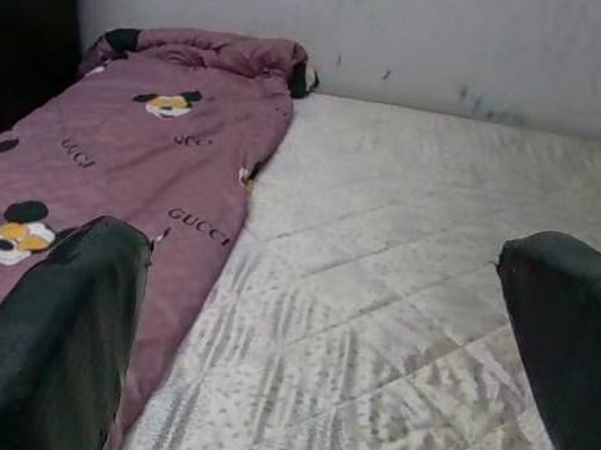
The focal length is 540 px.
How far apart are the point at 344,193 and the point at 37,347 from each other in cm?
85.4

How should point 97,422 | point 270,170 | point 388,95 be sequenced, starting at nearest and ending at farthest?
point 97,422
point 270,170
point 388,95

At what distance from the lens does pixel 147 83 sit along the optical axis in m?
1.118

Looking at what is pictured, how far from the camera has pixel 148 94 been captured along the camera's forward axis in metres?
1.080

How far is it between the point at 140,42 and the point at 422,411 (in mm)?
1056

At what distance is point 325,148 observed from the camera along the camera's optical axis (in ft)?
3.413

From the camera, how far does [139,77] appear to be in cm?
113.8

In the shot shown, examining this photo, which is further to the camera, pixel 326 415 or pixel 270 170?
pixel 270 170

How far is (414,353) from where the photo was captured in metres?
0.614

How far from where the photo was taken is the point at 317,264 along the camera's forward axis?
732mm

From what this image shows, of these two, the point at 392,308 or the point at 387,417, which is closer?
the point at 387,417

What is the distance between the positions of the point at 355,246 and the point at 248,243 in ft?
0.506

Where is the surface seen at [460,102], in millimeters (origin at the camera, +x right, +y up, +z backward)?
(377, 290, -1278)

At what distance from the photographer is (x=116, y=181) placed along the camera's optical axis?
0.811 meters

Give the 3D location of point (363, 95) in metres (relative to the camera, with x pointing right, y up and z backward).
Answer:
(0.153, 0.314, -1.308)

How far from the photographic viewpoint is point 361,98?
130.2 centimetres

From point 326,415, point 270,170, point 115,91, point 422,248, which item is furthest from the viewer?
point 115,91

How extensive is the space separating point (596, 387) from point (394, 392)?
1.681ft

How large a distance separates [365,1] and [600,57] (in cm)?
52.4

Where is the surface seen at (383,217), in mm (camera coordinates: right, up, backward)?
(131, 12, -854)

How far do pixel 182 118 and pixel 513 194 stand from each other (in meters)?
0.620

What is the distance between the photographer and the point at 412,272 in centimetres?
74.2

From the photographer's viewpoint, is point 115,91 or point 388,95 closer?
point 115,91
